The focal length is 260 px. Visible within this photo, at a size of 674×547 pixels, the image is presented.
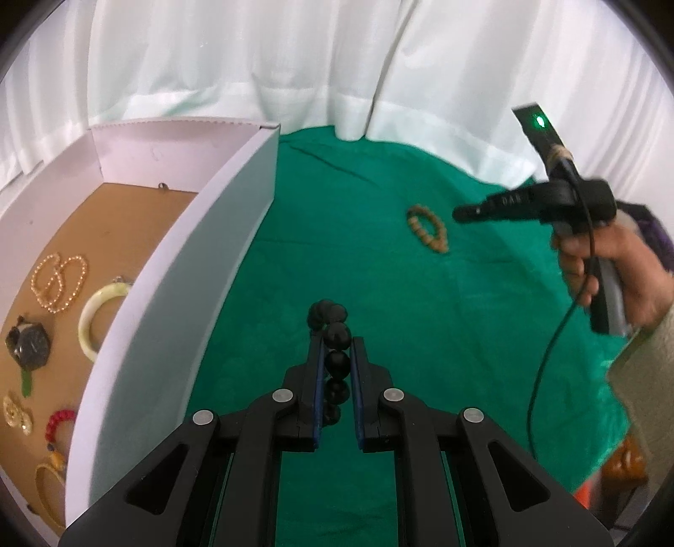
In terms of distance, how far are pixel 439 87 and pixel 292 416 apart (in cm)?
58.6

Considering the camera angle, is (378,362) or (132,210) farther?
(132,210)

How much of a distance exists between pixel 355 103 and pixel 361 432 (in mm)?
497

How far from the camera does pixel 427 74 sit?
0.37m

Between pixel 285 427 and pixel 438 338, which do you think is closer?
pixel 285 427

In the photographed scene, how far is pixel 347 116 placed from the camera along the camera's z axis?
419 mm

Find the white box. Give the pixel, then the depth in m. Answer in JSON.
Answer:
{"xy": [202, 252], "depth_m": 0.144}

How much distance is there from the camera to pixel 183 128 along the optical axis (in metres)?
0.22

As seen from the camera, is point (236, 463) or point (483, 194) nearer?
point (236, 463)

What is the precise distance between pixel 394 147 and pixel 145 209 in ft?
1.50

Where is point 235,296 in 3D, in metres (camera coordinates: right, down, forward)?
(-0.084, 0.016, 0.211)

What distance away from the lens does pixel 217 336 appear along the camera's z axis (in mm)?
185

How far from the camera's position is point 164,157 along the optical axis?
0.803 feet

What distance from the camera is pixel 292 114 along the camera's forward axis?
0.41 meters

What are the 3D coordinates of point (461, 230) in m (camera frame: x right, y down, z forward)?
(0.185, -0.069, 0.340)

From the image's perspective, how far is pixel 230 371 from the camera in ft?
0.56

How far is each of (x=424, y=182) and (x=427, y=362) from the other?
319 mm

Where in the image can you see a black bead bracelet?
(332, 336)

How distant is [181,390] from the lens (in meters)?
0.14

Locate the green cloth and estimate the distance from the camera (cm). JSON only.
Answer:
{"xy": [337, 235], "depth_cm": 28.2}
